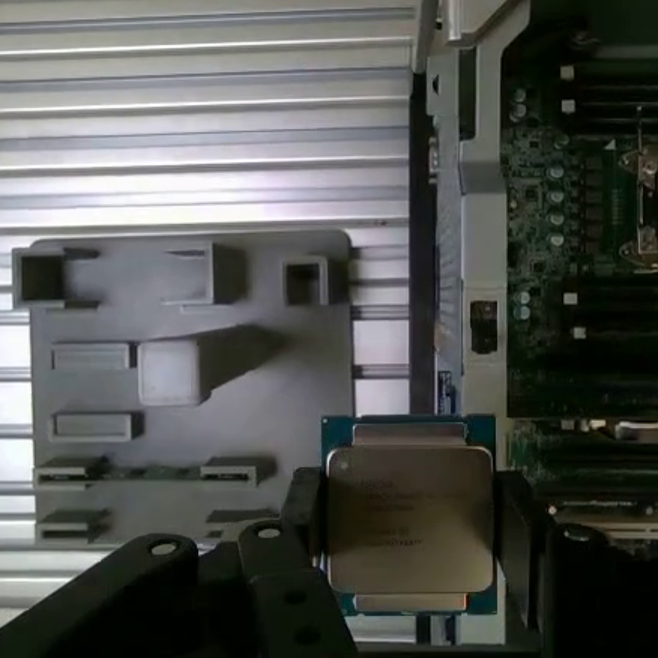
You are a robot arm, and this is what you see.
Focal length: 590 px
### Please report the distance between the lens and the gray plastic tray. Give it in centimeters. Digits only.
25.2

